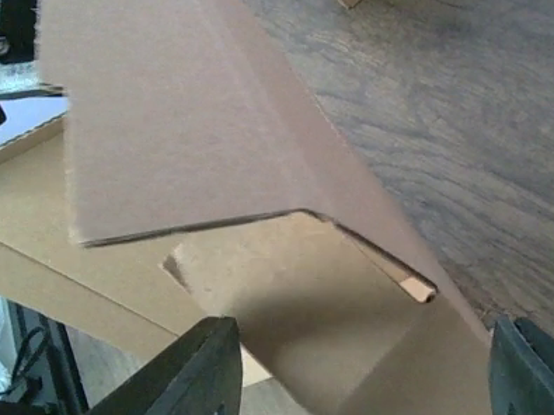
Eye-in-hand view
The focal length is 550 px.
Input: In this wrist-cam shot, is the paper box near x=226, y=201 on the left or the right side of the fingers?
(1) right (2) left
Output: 2
